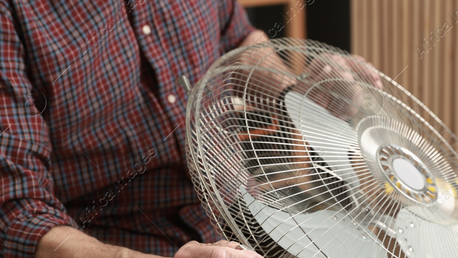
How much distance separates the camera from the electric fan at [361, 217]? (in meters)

roughly 0.901 m

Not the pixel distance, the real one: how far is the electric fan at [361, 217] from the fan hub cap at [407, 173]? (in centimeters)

roughly 10.9 cm

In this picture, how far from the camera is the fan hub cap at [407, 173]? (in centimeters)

roughly 98.4 cm

